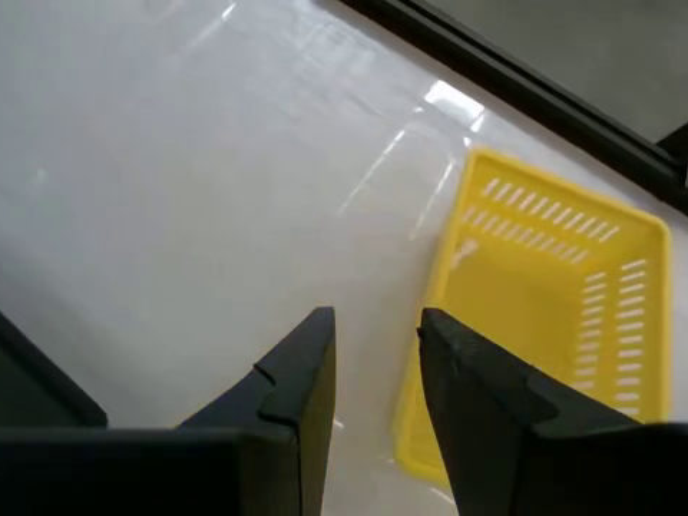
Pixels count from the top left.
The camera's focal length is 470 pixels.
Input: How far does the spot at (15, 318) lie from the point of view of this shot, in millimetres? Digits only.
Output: 215
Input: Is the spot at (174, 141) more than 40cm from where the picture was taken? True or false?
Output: false
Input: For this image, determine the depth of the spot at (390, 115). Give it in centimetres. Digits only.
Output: 30.0
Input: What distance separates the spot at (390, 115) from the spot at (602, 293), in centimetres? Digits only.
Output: 16.4
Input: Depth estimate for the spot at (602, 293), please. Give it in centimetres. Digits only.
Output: 25.6
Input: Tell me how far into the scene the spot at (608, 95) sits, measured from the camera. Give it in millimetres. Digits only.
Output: 1566
